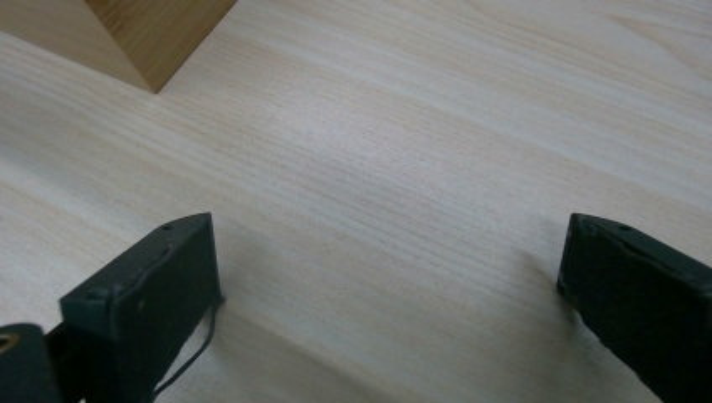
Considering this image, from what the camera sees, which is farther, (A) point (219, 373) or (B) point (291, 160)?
(B) point (291, 160)

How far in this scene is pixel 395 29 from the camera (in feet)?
0.45

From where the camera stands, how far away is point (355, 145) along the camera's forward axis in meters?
0.12

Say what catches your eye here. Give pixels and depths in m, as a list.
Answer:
- wooden box (151,32): 0.111 m

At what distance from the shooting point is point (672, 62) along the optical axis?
0.13 m

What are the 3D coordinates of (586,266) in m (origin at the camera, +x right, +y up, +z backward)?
(0.049, -0.014, -0.077)

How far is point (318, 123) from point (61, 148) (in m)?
0.08

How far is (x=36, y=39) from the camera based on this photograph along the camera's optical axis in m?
0.12

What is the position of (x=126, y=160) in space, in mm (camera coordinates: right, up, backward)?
(-71, 13, -113)

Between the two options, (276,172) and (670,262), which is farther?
(276,172)

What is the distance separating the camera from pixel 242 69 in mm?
127

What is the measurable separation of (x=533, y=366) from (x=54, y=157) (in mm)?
150

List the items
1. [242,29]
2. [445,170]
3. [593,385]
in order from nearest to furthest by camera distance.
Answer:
1. [593,385]
2. [445,170]
3. [242,29]

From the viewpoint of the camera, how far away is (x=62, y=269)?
99 mm

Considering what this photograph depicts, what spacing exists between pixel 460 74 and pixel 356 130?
0.04 metres

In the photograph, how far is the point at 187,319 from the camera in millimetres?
70

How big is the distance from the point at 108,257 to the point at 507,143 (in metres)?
0.12

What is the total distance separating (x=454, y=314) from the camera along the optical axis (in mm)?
95
